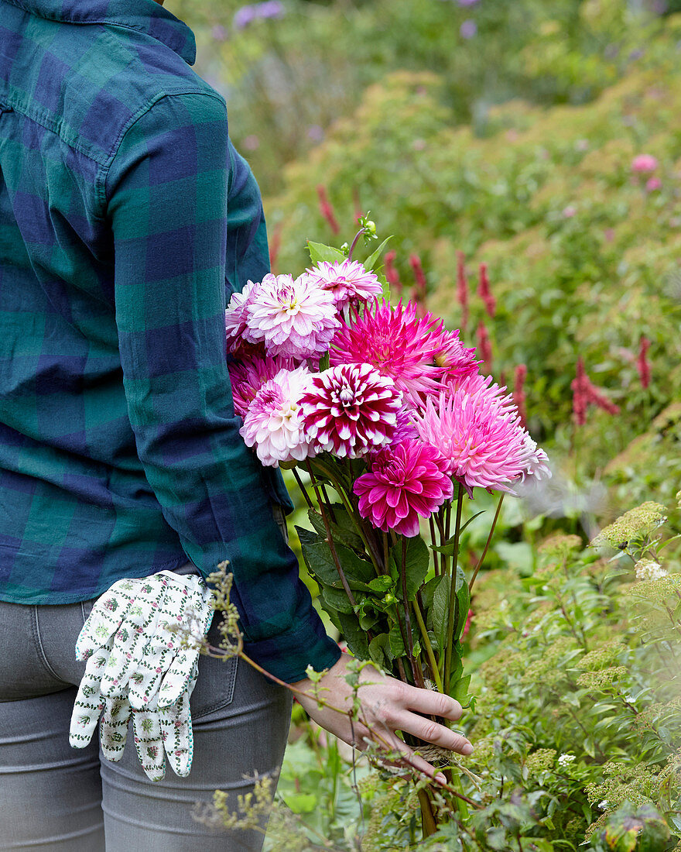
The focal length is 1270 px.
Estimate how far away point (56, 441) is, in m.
1.216
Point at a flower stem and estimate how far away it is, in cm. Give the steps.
Pixel: (453, 594)
Edge pixels: (446, 692), (460, 483)
Size in pixels = sqrt((460 - 446)^2 + (692 - 483)^2) = 209 px
Real size ≈ 20.8 cm
Distance = focal length * real size / size in pixels = 1270 * 20.8 / 209 = 126.4 cm
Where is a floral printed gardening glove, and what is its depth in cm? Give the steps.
Pixel: (142, 670)
Edge pixels: (147, 775), (155, 574)
Size in pixels = sqrt((155 - 147)^2 + (775 - 574)^2) = 201 px
Real size ≈ 18.7 cm
Distance = focal length * real size / size in pixels = 1270 * 18.7 / 201 = 118.2 cm
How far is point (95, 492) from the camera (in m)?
1.209
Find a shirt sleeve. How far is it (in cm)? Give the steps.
Pixel: (195, 374)
Edge pixels: (144, 114), (272, 672)
Size in pixels = sqrt((272 - 144)^2 + (672 - 114)^2) = 572 px
Real size ≈ 51.3 cm
Distance = focal length * real size / size in pixels = 1270 * 51.3 / 572 = 113.9 cm
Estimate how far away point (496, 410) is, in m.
1.195
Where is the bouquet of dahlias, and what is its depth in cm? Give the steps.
Pixel: (374, 453)
Edge pixels: (311, 245), (460, 700)
Size in pixels = sqrt((460 - 311)^2 + (700 - 245)^2) = 479 px
Real size ≈ 45.5 cm
Distance = focal length * real size / size in pixels = 1270 * 45.5 / 479 = 120.6 cm
